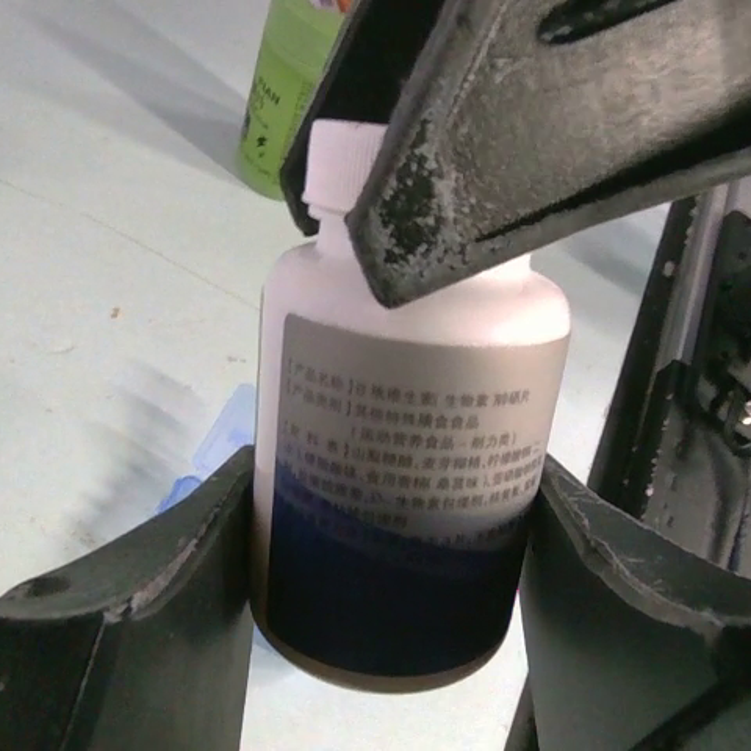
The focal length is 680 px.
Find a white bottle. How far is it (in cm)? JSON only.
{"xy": [407, 391], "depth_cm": 9.3}
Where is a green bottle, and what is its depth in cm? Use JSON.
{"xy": [301, 30], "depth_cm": 27.8}
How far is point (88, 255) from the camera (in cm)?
30.7
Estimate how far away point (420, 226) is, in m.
0.080
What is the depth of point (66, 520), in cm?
25.5
